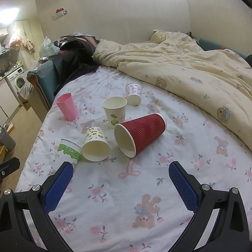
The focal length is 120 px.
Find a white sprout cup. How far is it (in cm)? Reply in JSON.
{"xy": [115, 111], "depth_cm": 32.0}
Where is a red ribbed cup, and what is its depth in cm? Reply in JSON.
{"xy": [141, 134], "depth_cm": 26.2}
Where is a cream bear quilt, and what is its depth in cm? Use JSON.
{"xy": [212, 77], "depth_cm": 40.0}
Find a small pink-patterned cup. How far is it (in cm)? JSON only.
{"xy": [134, 93], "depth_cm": 41.6}
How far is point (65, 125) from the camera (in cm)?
41.9
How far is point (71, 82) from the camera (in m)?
0.651
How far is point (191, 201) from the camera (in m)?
0.062
